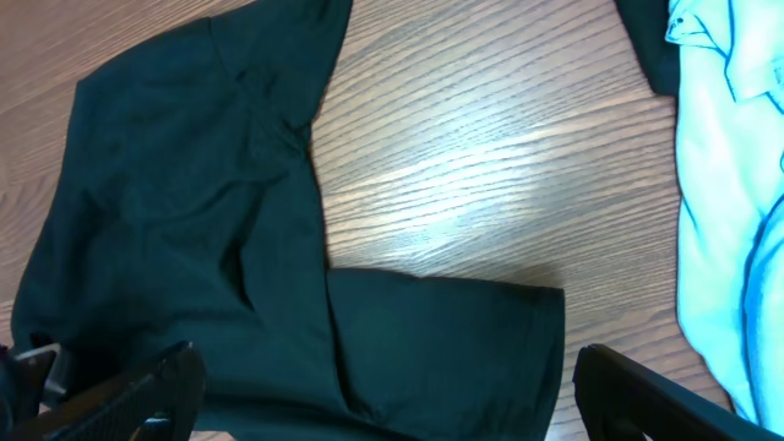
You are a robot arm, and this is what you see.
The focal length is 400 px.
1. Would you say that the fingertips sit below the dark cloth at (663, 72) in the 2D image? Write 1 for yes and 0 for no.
1.
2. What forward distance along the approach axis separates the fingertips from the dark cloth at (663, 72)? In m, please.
I'd say 0.24 m.
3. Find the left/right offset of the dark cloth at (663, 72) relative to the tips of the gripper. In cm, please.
From here, 20 cm right.
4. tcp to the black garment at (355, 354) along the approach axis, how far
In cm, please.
Around 20 cm to go.
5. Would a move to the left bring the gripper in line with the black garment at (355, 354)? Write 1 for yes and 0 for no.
1
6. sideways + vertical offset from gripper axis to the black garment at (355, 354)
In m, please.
It's 0.03 m left and 0.19 m down in the gripper's frame.
